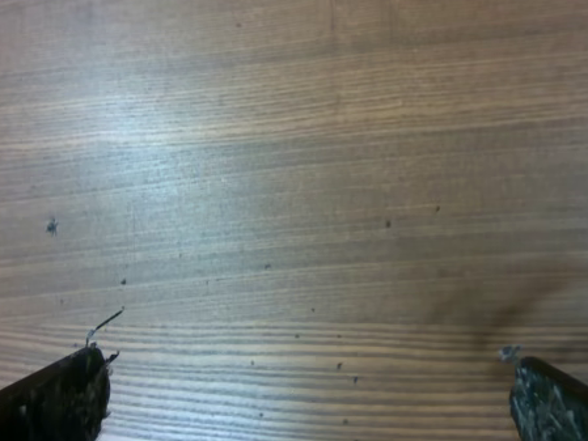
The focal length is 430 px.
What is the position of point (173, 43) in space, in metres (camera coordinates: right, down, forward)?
(-0.079, -0.116, 0.283)

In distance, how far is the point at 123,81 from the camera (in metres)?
0.290

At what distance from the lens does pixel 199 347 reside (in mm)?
290

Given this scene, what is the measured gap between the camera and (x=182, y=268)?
0.948 ft

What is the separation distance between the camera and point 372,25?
260 millimetres

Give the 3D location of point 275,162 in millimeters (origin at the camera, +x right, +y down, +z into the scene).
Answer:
(-12, -37, 275)

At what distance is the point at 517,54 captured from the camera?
0.246 meters

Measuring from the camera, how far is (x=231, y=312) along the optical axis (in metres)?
0.285

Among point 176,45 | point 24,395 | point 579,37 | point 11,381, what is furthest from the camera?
point 11,381

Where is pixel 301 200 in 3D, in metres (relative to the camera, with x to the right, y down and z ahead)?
(0.005, -0.013, 0.273)

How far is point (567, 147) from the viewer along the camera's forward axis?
24.3 centimetres

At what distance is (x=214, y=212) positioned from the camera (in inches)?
11.15

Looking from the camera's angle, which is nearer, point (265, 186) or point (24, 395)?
point (24, 395)

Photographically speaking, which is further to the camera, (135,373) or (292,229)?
(135,373)

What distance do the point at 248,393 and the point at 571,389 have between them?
243mm

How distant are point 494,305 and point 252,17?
23.7cm

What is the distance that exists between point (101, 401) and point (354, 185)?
0.656ft

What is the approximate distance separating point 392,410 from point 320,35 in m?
0.243

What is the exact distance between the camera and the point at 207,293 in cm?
28.7

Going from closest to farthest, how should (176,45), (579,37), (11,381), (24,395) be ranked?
1. (24,395)
2. (579,37)
3. (176,45)
4. (11,381)

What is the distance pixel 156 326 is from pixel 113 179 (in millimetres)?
104

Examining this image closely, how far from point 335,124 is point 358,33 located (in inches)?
2.27

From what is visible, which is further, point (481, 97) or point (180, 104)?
point (180, 104)
